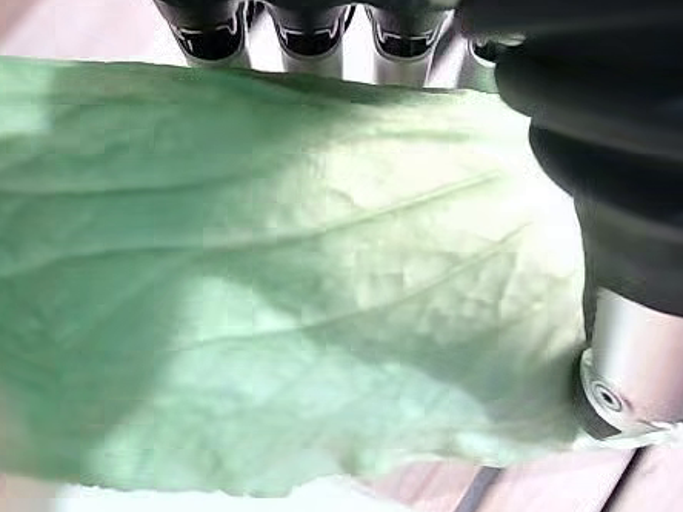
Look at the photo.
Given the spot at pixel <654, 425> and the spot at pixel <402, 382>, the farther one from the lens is the spot at pixel <402, 382>.
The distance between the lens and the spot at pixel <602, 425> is 10.7 centimetres.
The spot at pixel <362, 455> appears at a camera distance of 12.7 centimetres.
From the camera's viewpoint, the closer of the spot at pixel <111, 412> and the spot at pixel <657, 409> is the spot at pixel <657, 409>.
